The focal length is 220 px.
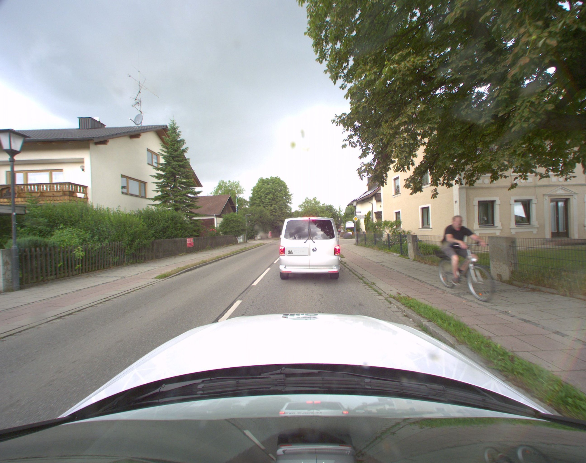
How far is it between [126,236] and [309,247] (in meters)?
8.47

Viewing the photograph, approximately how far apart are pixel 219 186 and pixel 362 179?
45.1 meters

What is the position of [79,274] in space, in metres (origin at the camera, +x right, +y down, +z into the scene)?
(-7.56, 1.52, 7.63)

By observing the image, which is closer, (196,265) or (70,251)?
(70,251)

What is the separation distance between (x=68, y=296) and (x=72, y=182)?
12250mm

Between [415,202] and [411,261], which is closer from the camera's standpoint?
[411,261]

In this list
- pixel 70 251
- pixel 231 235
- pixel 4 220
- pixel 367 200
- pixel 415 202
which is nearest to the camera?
pixel 70 251

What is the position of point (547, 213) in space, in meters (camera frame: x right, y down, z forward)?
(13.35, -0.90, 11.71)

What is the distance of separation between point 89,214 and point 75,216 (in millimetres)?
620

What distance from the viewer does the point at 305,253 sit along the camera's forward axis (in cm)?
630

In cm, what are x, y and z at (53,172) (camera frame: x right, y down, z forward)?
(-1512, -351, 1359)

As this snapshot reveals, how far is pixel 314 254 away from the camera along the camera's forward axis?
6304 millimetres

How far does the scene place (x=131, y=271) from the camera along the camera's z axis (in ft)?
27.4

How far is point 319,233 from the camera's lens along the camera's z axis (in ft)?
20.8

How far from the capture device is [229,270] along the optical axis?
8884 millimetres

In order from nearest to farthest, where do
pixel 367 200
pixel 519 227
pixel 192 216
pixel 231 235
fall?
pixel 519 227
pixel 192 216
pixel 231 235
pixel 367 200

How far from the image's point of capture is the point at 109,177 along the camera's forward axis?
14.1 metres

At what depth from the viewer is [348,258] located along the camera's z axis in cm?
1198

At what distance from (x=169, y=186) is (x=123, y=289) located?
12390mm

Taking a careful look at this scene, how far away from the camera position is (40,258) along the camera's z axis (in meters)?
6.50

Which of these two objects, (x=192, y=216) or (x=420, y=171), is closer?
(x=420, y=171)

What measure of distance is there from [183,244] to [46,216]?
6.10 meters

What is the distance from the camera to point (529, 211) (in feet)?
38.9
